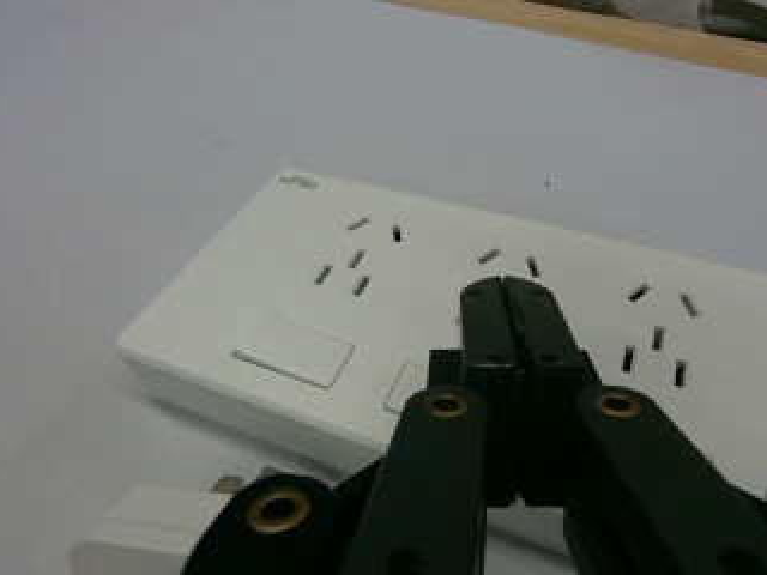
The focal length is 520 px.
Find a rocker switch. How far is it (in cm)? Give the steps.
Location: (291, 350)
Endpoints: (282, 375), (299, 327)
Apparent size = sqrt((299 - 282)**2 + (375 - 327)**2) = 51 px
True size ~ 1.4 cm
Depth = focal length * true size / apparent size = 520 * 1.4 / 51 = 14.3 cm
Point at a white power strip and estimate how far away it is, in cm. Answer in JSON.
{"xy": [619, 360], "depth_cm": 13.0}
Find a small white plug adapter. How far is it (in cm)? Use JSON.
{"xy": [159, 528], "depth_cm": 9.4}
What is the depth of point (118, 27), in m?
0.337
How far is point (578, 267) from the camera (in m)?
0.152
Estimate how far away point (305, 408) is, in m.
0.124
